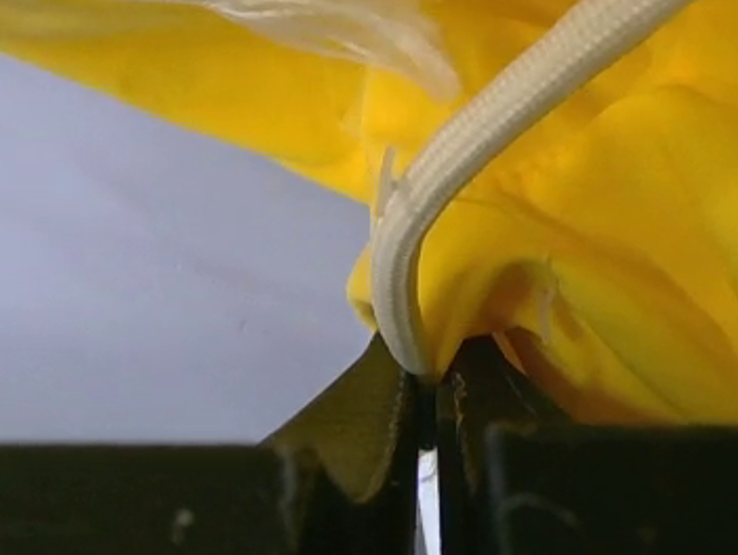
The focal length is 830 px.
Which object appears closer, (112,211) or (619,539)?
(619,539)

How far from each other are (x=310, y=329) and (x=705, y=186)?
54.2cm

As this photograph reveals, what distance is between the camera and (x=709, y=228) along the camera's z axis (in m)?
0.127

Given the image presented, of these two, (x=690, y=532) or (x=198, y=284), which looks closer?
(x=690, y=532)

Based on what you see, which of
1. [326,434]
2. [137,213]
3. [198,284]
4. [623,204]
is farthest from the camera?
[198,284]

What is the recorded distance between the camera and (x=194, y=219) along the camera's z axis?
576 millimetres

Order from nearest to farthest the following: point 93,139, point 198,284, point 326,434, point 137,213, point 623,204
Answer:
point 326,434 → point 623,204 → point 93,139 → point 137,213 → point 198,284

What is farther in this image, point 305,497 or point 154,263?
point 154,263

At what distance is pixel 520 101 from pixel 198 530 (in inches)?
2.98

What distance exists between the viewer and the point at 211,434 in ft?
2.435

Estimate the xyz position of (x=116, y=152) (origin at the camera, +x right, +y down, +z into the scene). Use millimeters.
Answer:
(-158, -80, 535)

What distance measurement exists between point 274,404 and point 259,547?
2.269 ft

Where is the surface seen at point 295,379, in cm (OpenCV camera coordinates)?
(-5.9, 8.2, 69.5)

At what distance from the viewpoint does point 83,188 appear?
0.550 meters

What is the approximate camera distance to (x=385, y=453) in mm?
82

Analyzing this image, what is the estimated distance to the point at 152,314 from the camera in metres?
0.630

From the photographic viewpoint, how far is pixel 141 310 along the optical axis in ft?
2.052

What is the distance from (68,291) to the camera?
0.607 m

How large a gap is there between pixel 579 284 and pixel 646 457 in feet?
0.311

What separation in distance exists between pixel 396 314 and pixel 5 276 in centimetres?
54.2

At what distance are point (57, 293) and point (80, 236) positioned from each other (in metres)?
0.057

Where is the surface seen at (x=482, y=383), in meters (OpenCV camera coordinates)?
(0.014, 0.013, 0.103)

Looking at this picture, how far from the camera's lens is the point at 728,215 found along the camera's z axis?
0.410ft
